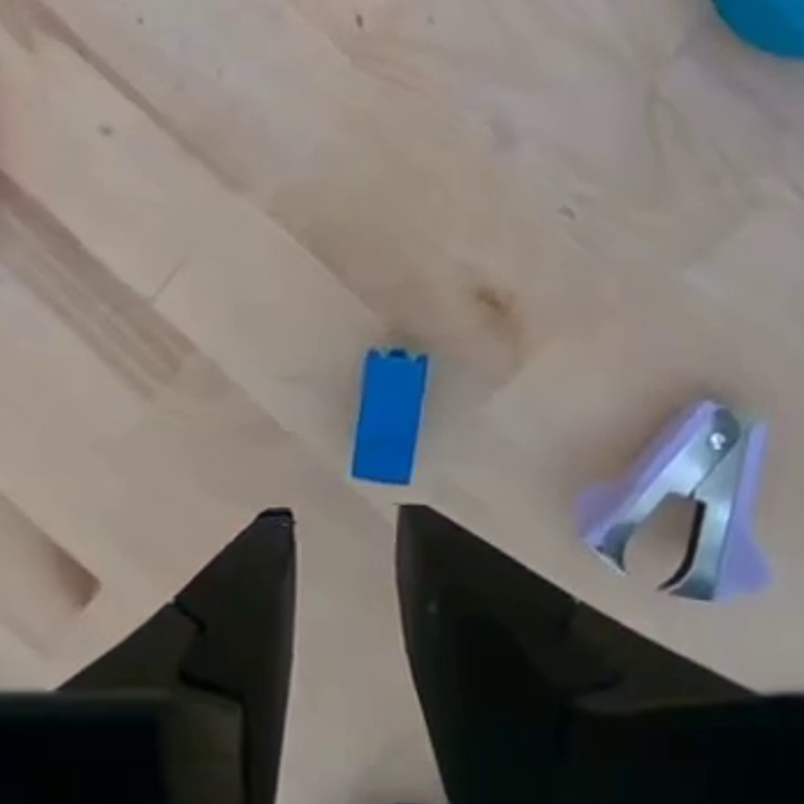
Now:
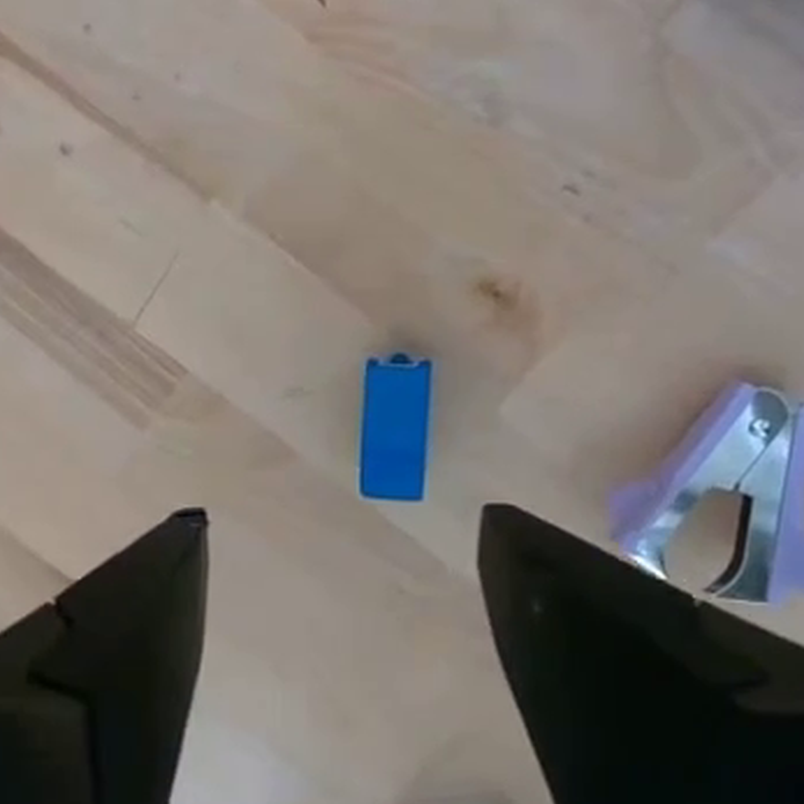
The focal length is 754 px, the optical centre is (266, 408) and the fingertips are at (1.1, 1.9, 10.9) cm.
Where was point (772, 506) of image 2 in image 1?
[723, 513]
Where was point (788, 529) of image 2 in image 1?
[736, 535]
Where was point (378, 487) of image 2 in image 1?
[369, 470]
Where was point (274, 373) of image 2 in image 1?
[279, 358]
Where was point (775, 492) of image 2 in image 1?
[726, 500]
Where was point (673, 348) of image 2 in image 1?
[645, 364]
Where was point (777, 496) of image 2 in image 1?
[728, 505]
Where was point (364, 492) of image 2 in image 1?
[355, 474]
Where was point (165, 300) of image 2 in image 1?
[184, 280]
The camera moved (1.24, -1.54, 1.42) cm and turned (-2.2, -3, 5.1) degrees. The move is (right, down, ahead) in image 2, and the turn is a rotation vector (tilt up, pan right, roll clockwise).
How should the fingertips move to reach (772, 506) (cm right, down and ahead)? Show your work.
Match in image 1: (723, 513)
Lens distortion: small
With the camera's turn undone = (723, 513) rotated by (2.2, 3, -5.1) degrees = (784, 443)
Parallax in y = 443 - 506 = -63 px
Pixels from centre = 443 - 408 = 35 px
Depth = (focal length · move down - pixels from centre · move ahead) / parallax = (754 · (-1.54) - 35 · 1.42) / (-63) = (-1161.16 - 49.7) / (-63) = -1210.86 / (-63) = 19.2 cm
Right of the camera = (x - centre x) · depth / focal length = (772 - 266) · 19.2 / 754 = 12.9 cm
Down from the camera = (y - centre y) · depth / focal length = (506 - 408) · 19.2 / 754 = 2.5 cm
From the fingertips = (right, down, depth) - fingertips = (12.9, 2.5, 19.2) - (1.1, 1.9, 10.9) = (11.8, 0.6, 8.3) cm
Between the fingers? no
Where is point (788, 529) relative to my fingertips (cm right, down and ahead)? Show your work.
Match in image 1: (736, 535)
Lens distortion: small
With the camera's turn undone = (736, 535) rotated by (2.2, 3, -5.1) degrees = (799, 464)
Parallax in y = 464 - 529 = -65 px
Pixels from centre = 464 - 408 = 56 px
Depth = (focal length · move down - pixels from centre · move ahead) / parallax = (754 · (-1.54) - 56 · 1.42) / (-65) = (-1161.16 - 79.52) / (-65) = -1240.68 / (-65) = 19.1 cm
Right of the camera ≈ 13.4 cm
Down from the camera ≈ 3.1 cm
From the fingertips = (right, down, depth) - fingertips = (13.4, 3.1, 19.1) - (1.1, 1.9, 10.9) = (12.3, 1.2, 8.2) cm
Between the fingers? no
